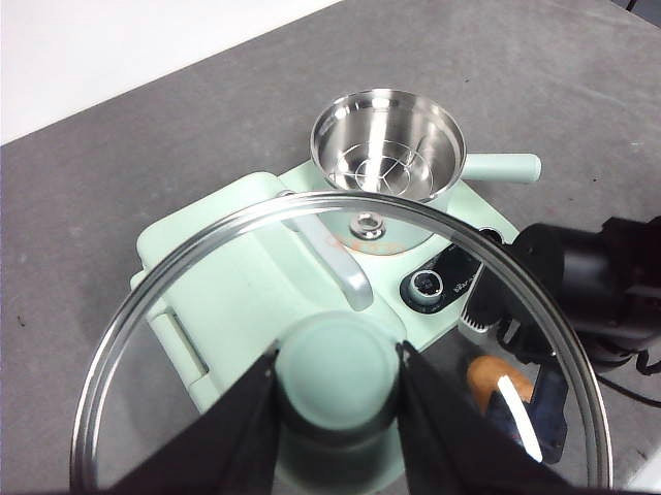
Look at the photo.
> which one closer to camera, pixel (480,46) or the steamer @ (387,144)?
the steamer @ (387,144)
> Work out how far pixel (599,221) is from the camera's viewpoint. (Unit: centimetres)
around 60.3 cm
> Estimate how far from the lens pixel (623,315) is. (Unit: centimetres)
around 28.7 cm
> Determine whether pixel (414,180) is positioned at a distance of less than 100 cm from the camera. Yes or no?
yes
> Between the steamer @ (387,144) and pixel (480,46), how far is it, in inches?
around 14.7 in
